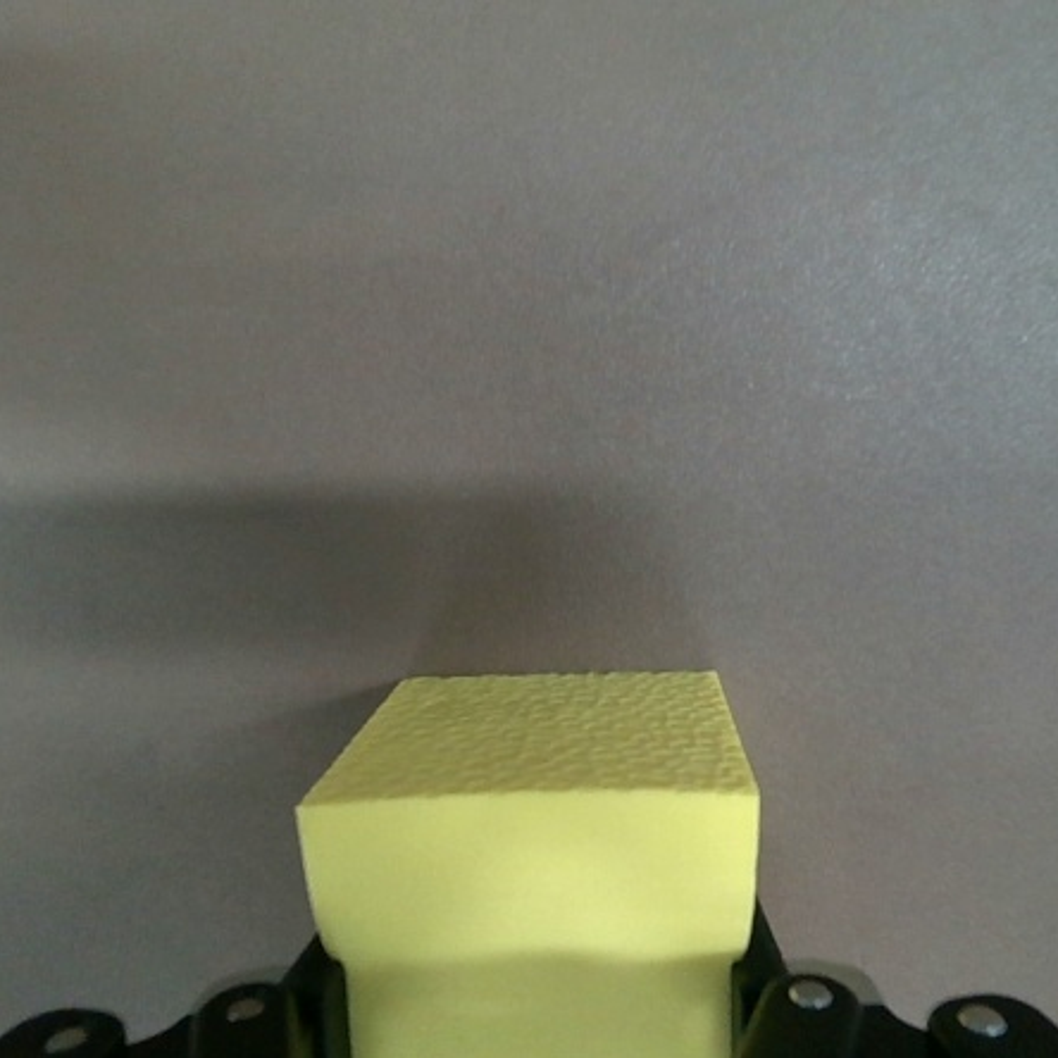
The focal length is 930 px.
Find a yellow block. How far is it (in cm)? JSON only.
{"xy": [530, 844], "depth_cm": 11.5}
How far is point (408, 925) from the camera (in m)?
0.118
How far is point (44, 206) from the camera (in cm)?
16.3
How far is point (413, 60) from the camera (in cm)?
15.8
